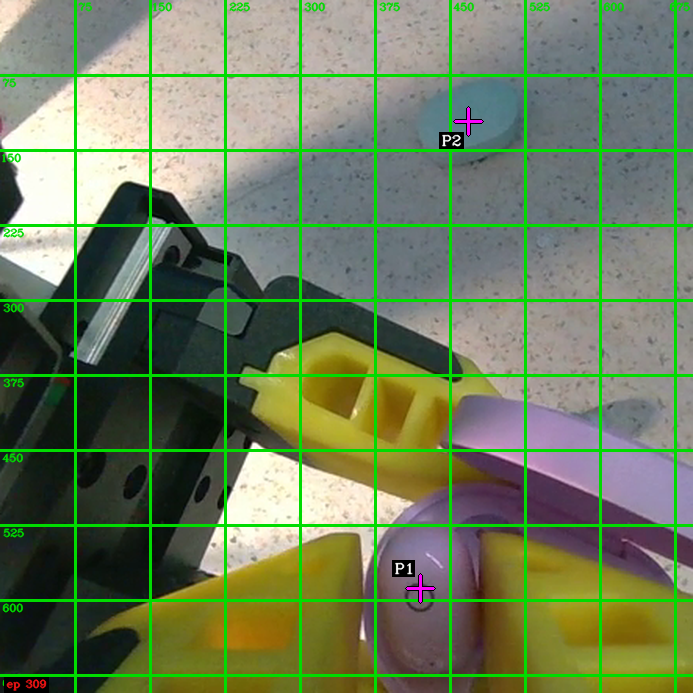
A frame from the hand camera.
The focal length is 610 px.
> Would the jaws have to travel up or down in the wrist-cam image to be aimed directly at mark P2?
I'd say up.
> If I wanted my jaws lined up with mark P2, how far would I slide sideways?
Roughly 3.0 centimetres right for mark P2.
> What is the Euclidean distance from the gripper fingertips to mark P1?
Around 0.5 centimetres to mark P1.
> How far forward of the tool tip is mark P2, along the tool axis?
30.2 centimetres.
